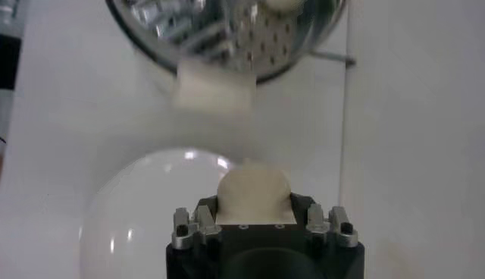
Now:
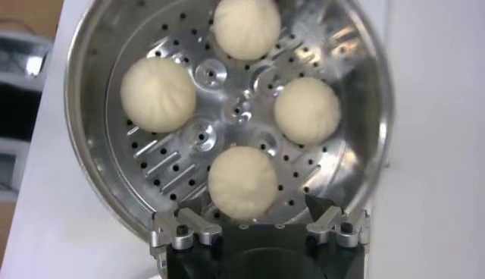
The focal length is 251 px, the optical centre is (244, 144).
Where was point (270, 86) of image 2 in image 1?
out of view
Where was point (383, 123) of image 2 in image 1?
out of view
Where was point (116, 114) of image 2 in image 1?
out of view
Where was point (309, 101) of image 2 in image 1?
out of view
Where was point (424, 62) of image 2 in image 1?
out of view
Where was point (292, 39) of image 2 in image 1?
out of view
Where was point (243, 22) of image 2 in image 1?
out of view
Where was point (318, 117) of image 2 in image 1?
out of view
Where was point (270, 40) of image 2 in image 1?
out of view
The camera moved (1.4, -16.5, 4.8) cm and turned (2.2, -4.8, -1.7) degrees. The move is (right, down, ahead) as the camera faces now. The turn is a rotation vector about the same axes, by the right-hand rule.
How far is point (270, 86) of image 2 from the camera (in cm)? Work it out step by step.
In image 1: out of view, so can't triangulate
Depth ≈ 29.1 cm
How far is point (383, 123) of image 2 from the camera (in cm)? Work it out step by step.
In image 1: out of view, so can't triangulate
Depth ≈ 24.5 cm
